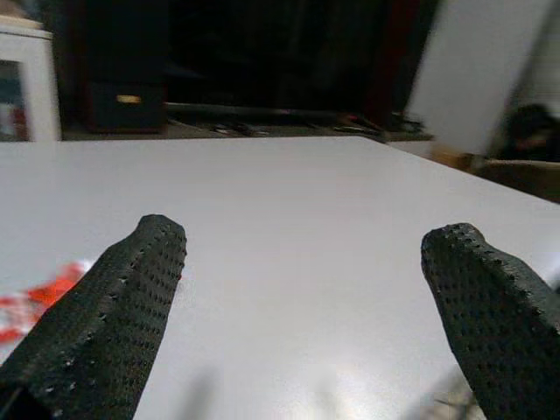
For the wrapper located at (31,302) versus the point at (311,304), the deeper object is the point at (311,304).
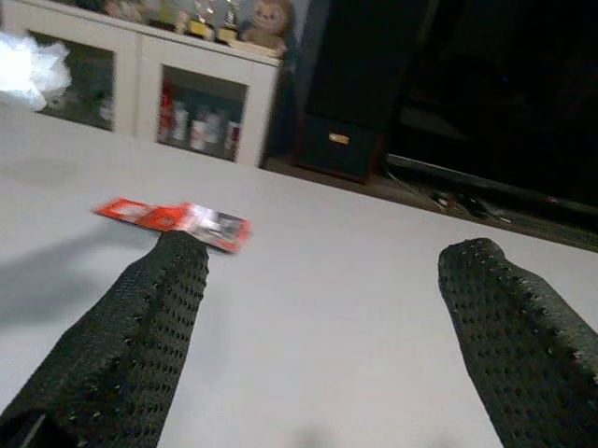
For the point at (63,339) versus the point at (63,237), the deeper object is the point at (63,237).
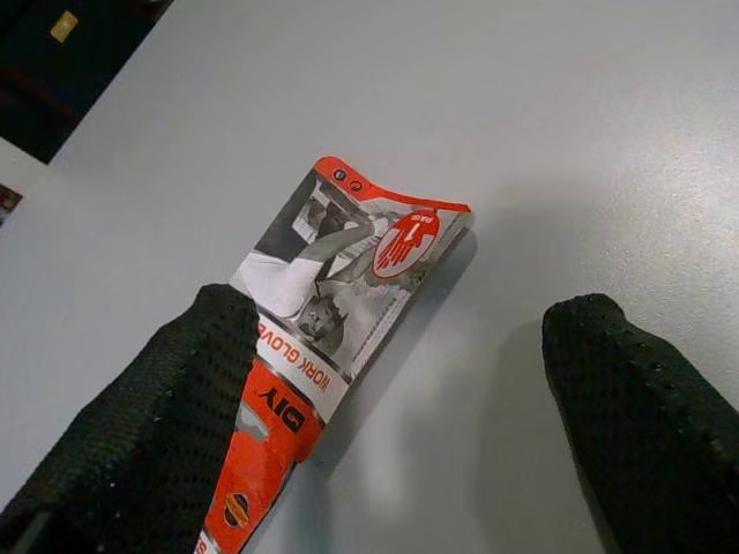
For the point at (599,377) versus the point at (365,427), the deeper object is the point at (365,427).
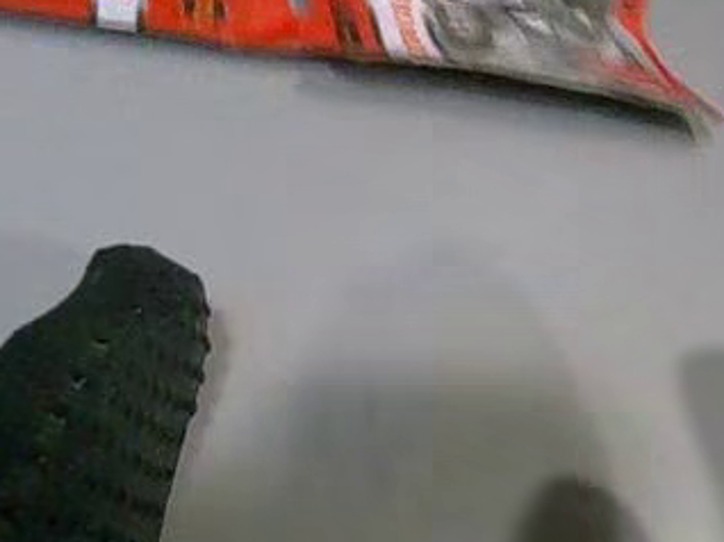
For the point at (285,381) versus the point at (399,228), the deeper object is the point at (399,228).
